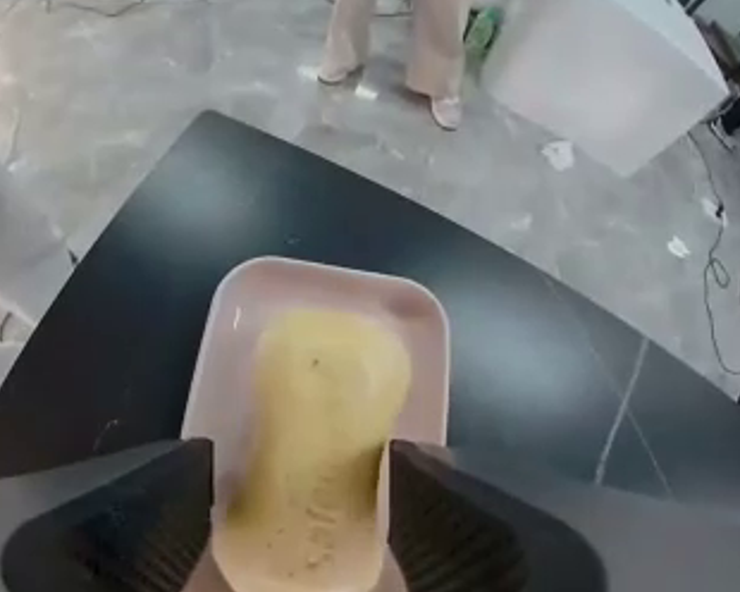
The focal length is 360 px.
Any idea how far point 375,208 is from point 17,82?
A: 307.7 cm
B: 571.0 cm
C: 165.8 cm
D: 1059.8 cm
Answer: C: 165.8 cm
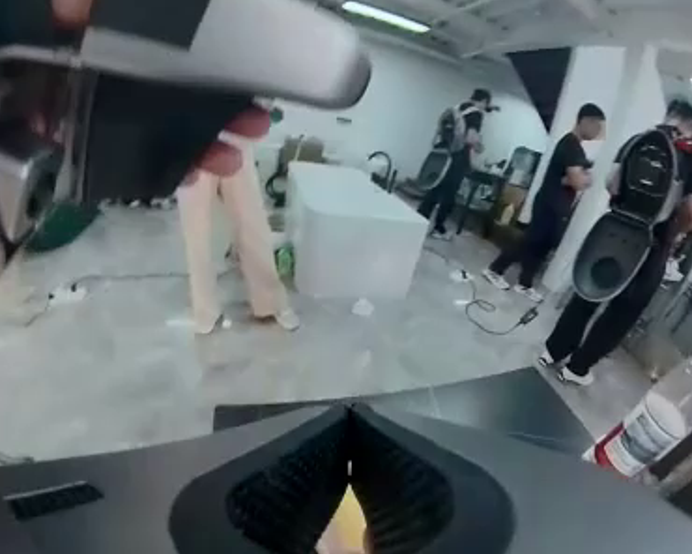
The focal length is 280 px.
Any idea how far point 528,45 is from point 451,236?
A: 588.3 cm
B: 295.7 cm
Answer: B: 295.7 cm
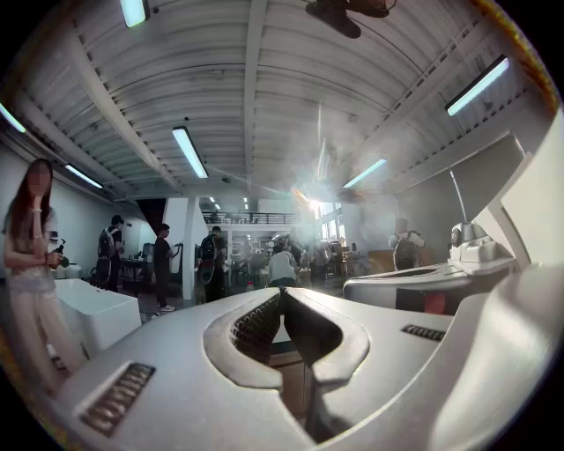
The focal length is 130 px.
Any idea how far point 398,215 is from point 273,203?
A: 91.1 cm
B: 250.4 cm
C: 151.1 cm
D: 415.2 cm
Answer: D: 415.2 cm
